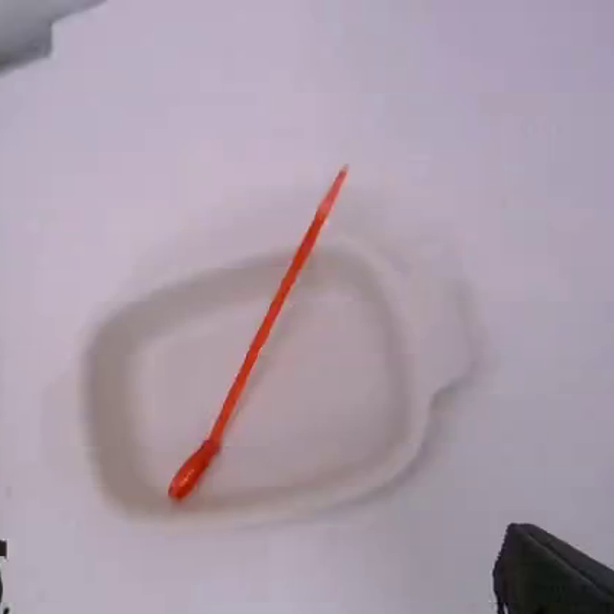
### How far ahead along the tool axis is the dish at 427,349 from the TCP?
A. 0.107 m
B. 0.187 m
B. 0.187 m

### How should I move, left or right, to get my gripper in line with the dish at 427,349?
A. left
B. right
B. right

